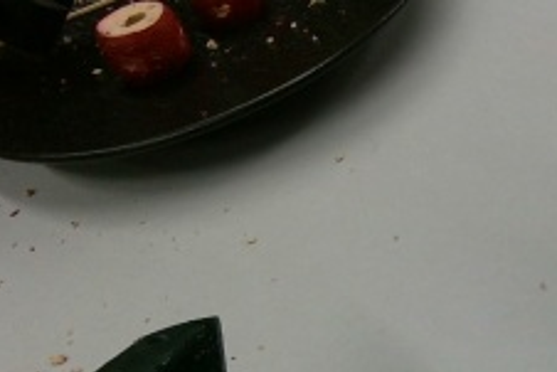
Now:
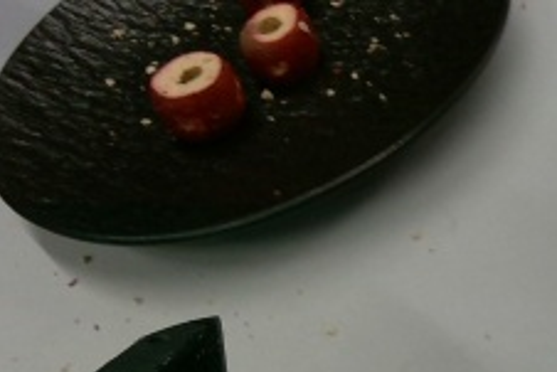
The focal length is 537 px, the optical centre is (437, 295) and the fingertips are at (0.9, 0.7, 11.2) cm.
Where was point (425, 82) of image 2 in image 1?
[353, 22]
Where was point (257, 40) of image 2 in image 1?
out of view
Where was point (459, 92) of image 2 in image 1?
[384, 19]
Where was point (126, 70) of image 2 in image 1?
[83, 30]
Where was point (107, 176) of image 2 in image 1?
[52, 114]
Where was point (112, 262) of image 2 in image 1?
[52, 191]
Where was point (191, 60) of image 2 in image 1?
[136, 7]
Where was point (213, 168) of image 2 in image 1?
[153, 105]
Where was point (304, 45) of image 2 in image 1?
out of view
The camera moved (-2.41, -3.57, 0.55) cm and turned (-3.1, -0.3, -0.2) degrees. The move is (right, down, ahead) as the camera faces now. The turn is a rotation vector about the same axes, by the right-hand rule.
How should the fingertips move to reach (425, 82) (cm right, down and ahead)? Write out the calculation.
In image 1: (353, 22)
Lens distortion: small
Corrected for the turn = (353, 22) rotated by (3.1, 0.3, 0.2) degrees = (354, -16)
Disparity in y = -16 - 82 = -98 px
Pixels from centre = -16 - 295 = -311 px
Depth = (focal length · move down - pixels from centre · move ahead) / disparity = (537 · (-3.57) - (-311) · 0.55) / (-98) = (-1917.09 - (-171.05)) / (-98) = -1746.04 / (-98) = 17.8 cm
Right of the camera = (x - centre x) · depth / focal length = (425 - 437) · 17.8 / 537 = -0.4 cm
Down from the camera = (y - centre y) · depth / focal length = (82 - 295) · 17.8 / 537 = -7.1 cm
Offset = (right, down, depth) - fingertips = (-0.4, -7.1, 17.8) - (0.9, 0.7, 11.2) = (-1.3, -7.8, 6.6) cm
If I closed now, would that point be between the fingertips? no
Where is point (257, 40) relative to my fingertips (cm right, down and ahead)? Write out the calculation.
In image 1: out of view, so can't triangulate
Depth by eye ≈ 19.3 cm
Right of the camera = (x - centre x) · depth / focal length = (257 - 437) · 19.3 / 537 = -6.5 cm
Down from the camera = (y - centre y) · depth / focal length = (40 - 295) · 19.3 / 537 = -9.2 cm
Offset = (right, down, depth) - fingertips = (-6.5, -9.2, 19.3) - (0.9, 0.7, 11.2) = (-7.4, -9.9, 8.1) cm
If I closed now, would that point be between the fingertips? no
